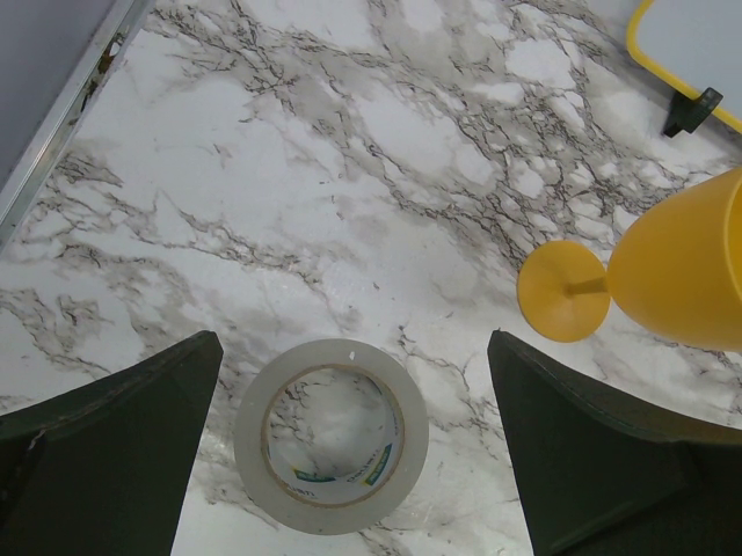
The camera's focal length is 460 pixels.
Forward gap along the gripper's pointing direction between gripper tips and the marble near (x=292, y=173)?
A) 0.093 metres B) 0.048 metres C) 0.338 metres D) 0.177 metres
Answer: D) 0.177 metres
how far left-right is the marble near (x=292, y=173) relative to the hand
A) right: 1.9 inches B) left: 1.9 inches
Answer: B) left: 1.9 inches
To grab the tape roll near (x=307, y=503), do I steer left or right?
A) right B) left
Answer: B) left
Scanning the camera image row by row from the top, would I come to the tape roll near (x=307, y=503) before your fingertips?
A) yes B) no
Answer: B) no
